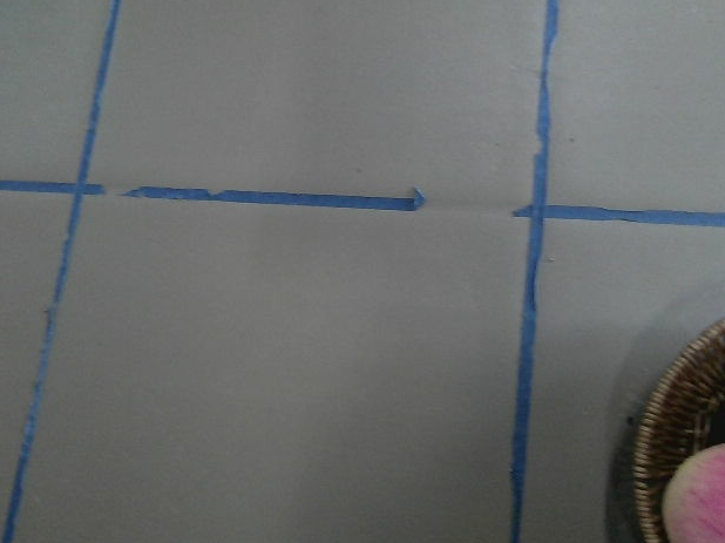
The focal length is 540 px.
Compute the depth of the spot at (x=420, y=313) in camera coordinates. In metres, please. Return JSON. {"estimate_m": 0.415}
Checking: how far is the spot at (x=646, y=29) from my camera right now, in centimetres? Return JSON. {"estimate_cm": 42.2}
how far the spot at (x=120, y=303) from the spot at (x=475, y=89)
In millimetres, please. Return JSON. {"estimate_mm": 345}
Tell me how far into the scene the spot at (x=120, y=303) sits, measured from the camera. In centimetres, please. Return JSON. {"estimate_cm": 46.1}
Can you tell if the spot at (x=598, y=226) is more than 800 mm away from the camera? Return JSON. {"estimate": false}
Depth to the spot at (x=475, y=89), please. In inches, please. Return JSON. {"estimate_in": 17.2}
